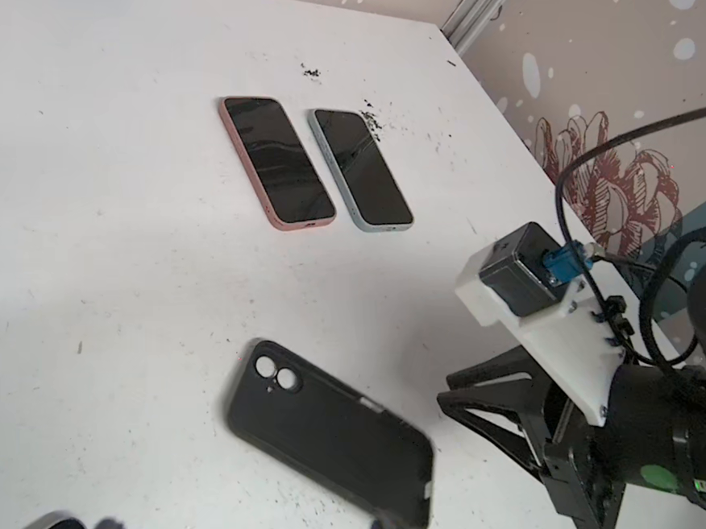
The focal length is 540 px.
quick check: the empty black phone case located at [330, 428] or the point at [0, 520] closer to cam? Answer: The point at [0, 520] is closest.
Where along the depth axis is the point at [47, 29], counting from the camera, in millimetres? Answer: Close to 453 millimetres.
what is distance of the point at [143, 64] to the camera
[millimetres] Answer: Roughly 498 millimetres from the viewpoint.
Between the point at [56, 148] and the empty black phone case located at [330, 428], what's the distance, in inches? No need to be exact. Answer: Straight line: 12 inches.
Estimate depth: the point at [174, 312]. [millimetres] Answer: 382 millimetres, roughly.
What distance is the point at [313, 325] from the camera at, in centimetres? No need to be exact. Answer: I'd say 45 centimetres.
